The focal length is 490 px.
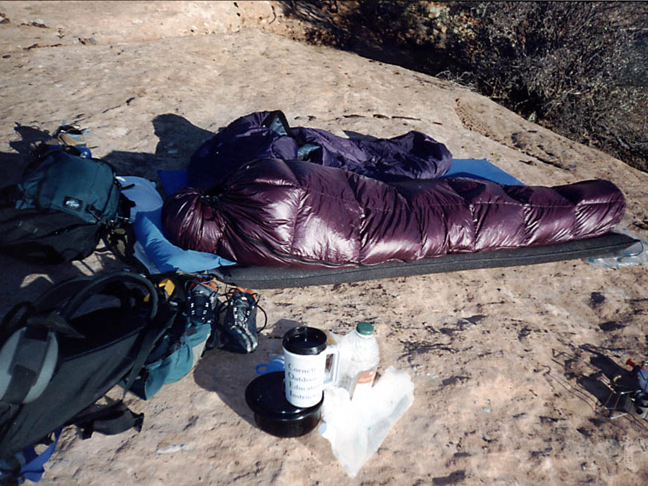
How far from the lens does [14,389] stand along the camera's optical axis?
1547 mm

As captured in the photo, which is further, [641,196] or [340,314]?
[641,196]

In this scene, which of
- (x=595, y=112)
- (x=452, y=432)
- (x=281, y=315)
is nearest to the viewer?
(x=452, y=432)

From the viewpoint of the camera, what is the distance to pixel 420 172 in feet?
11.9

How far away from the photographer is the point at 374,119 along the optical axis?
484cm

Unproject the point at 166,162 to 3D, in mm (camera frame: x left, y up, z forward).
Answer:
(1223, 626, 3815)

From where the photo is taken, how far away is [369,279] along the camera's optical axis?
9.50 feet

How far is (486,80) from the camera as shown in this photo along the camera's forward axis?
6.17 metres

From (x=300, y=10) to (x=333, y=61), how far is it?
1808 millimetres

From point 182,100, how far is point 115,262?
2412mm

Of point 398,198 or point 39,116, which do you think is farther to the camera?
point 39,116

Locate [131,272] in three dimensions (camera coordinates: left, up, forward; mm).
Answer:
(758, -116, 1927)

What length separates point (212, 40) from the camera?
5.88 metres

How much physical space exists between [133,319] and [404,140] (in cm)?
272

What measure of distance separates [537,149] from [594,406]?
3.14m

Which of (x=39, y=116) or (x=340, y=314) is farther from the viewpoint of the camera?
(x=39, y=116)

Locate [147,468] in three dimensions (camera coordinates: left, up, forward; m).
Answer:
(0.65, -0.83, 1.79)

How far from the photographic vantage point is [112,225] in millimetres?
2825

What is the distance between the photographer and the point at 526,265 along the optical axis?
3.20 m

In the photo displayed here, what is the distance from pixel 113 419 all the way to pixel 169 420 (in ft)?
0.72

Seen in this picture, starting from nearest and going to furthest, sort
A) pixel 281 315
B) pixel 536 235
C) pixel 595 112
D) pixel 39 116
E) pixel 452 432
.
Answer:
1. pixel 452 432
2. pixel 281 315
3. pixel 536 235
4. pixel 39 116
5. pixel 595 112

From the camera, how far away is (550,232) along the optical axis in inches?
123

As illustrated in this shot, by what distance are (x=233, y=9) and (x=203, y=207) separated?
4.74 metres
